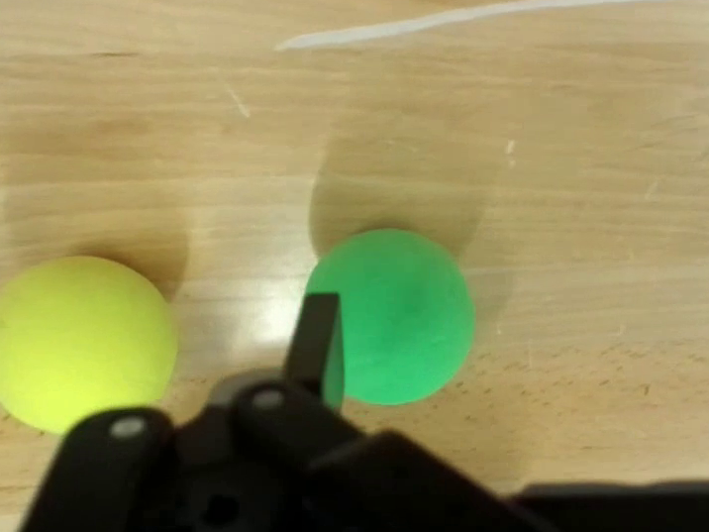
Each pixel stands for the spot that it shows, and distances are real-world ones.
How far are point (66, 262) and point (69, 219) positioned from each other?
0.077 ft

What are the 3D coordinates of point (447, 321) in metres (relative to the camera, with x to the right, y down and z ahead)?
(0.029, 0.017, 0.223)

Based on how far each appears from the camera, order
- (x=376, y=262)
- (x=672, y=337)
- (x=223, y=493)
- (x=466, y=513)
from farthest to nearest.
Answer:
(x=672, y=337) > (x=376, y=262) > (x=223, y=493) > (x=466, y=513)

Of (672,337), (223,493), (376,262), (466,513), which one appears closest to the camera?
(466,513)

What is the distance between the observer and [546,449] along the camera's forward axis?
31.4cm

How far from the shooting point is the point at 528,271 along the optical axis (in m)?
0.269

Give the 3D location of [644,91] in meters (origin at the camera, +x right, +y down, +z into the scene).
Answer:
(0.095, -0.057, 0.233)

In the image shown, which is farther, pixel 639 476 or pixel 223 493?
pixel 639 476

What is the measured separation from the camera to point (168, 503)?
0.322ft

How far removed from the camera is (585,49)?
22.7cm

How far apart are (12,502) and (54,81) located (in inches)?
7.89

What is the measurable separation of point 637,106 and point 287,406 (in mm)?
180

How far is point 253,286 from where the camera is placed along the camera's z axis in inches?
10.87

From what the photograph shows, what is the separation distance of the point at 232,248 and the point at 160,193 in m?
0.030

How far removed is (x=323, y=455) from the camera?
94 mm

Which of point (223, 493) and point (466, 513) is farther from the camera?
point (223, 493)

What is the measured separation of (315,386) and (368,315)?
0.097 meters

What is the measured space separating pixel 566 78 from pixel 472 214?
0.056 meters

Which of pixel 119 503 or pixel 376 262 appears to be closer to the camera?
pixel 119 503

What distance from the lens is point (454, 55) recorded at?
0.230 m

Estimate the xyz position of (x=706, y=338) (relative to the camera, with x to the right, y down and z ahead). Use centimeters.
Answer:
(14.3, 2.9, 28.2)

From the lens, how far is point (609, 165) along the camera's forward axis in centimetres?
24.7

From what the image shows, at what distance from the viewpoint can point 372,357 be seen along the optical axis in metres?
0.216
